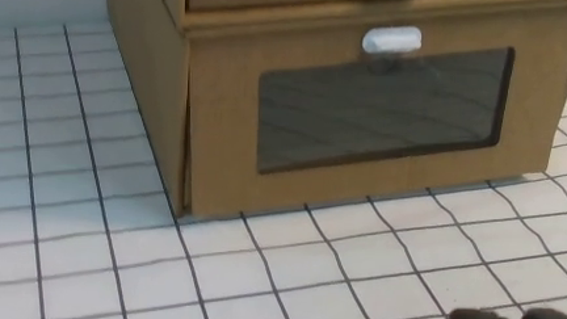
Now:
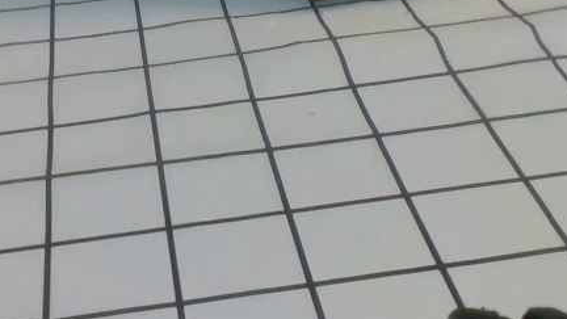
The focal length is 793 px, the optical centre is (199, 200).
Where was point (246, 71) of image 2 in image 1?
[119, 286]
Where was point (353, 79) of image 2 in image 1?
[202, 295]
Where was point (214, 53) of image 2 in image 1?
[95, 267]
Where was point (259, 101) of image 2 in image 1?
[128, 314]
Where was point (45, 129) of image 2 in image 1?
out of view
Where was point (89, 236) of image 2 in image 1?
out of view
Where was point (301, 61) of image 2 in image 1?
[163, 276]
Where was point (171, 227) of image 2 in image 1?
out of view
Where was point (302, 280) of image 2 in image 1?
out of view
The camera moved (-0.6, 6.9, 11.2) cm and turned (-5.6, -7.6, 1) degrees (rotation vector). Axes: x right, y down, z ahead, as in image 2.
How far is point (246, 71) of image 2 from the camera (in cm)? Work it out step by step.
Same point in image 1: (119, 286)
Lens distortion: small
Corrected for the turn = (119, 286) rotated by (5.6, 7.6, -1) degrees = (226, 208)
Disparity in y = 208 − 71 = 137 px
Pixels from centre = 208 − 200 = 8 px
Depth = (focal length × move down − pixels from centre × move ahead) ÷ disparity = (793 × 6.9 − 8 × 11.2) ÷ 137 = (5471.7 − 89.6) ÷ 137 = 5382.1 ÷ 137 = 39.3 cm
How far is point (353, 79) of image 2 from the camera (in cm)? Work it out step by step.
Same point in image 1: (202, 295)
Lens distortion: small
Corrected for the turn = (202, 295) rotated by (5.6, 7.6, -1) degrees = (309, 216)
Disparity in y = 216 − 79 = 137 px
Pixels from centre = 216 − 200 = 16 px
Depth = (focal length × move down − pixels from centre × move ahead) ÷ disparity = (793 × 6.9 − 16 × 11.2) ÷ 137 = (5471.7 − 179.2) ÷ 137 = 5292.5 ÷ 137 = 38.6 cm
